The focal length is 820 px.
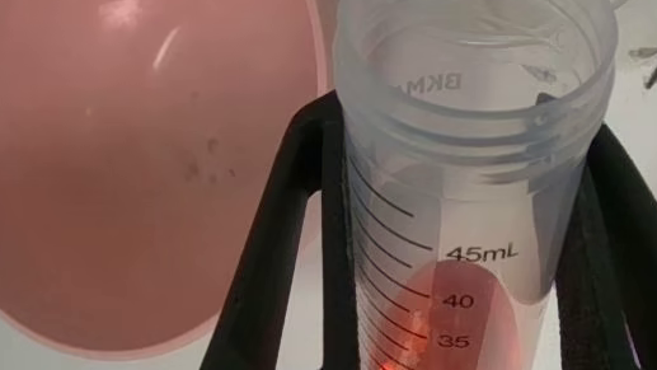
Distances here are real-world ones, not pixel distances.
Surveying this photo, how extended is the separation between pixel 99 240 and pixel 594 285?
0.746 feet

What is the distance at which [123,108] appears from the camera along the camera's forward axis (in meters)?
0.307

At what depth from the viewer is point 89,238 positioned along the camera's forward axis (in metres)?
0.289

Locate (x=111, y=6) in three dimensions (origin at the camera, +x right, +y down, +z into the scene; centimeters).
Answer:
(-7.7, -6.4, 29.4)

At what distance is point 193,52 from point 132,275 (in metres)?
0.083

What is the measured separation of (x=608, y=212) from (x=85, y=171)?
0.765 feet

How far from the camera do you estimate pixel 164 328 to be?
246 mm

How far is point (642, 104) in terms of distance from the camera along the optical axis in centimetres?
24.3

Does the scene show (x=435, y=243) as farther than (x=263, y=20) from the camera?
No

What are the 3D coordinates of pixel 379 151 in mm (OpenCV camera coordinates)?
(6, -4, 99)

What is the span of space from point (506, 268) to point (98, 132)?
22.8 centimetres

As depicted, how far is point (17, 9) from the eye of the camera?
28.2cm

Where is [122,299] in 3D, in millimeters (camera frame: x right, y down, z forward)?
(-65, 36, 267)

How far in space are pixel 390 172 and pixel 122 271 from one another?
198 millimetres

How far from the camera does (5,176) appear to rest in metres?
0.286

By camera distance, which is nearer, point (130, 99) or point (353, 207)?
point (353, 207)

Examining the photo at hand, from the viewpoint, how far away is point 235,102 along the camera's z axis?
29.7 centimetres

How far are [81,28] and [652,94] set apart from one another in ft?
0.642

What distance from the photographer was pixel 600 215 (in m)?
0.101

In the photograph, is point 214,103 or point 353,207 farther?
point 214,103

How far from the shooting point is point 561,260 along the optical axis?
0.363 ft
